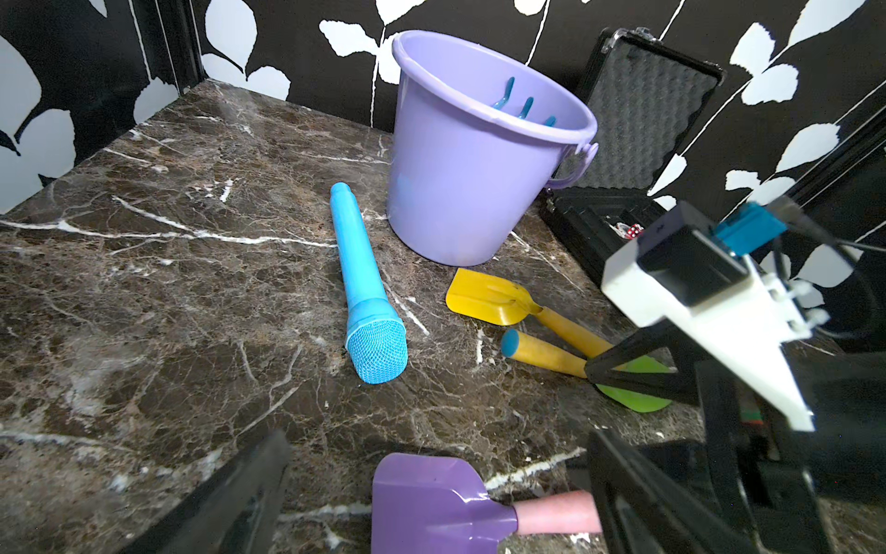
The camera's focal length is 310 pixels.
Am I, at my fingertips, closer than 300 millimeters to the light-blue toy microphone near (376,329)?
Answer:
Yep.
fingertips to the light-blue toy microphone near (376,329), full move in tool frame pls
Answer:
Left 1.7 inches, then down 2.2 inches, then forward 5.0 inches.
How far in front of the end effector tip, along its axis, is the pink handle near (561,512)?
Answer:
2.3 inches.
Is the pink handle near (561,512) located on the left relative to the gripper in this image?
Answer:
Nope.
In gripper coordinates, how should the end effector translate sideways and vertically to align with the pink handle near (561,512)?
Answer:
Right 3.4 inches, then down 5.9 inches.
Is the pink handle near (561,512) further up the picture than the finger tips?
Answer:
Nope.
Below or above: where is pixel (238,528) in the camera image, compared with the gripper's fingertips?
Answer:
Below.
